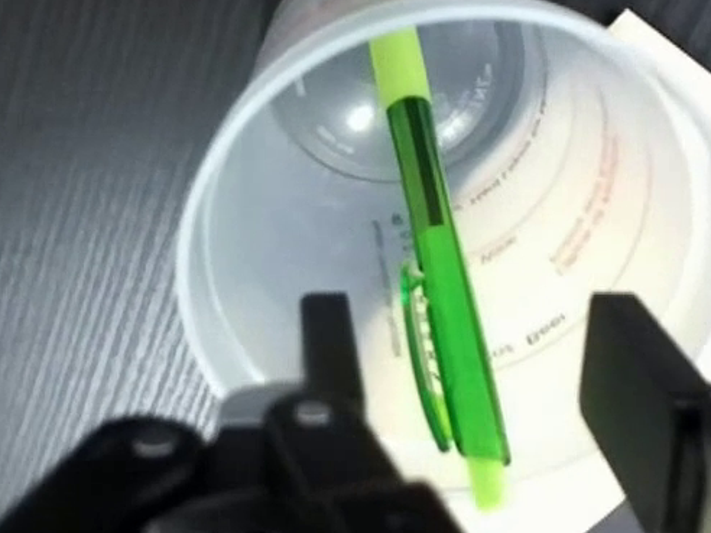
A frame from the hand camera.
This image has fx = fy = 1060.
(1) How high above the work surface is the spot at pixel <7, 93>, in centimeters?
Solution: 0 centimeters
